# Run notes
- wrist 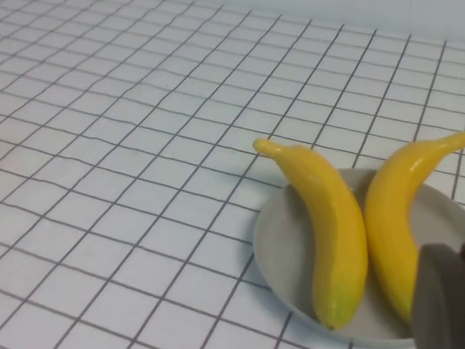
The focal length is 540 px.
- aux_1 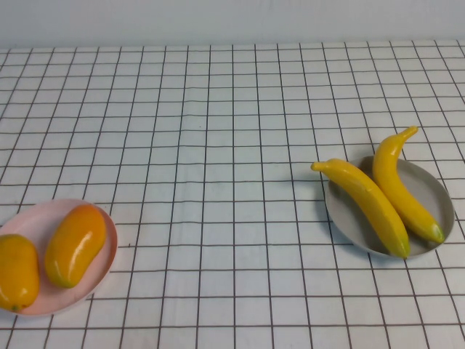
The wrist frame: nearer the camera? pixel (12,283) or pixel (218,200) pixel (12,283)
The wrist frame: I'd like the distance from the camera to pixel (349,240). ~41.4 centimeters
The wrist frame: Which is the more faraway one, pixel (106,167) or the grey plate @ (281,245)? pixel (106,167)
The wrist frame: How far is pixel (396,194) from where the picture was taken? ~45.1 centimeters
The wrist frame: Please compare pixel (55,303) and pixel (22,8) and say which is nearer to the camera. pixel (55,303)
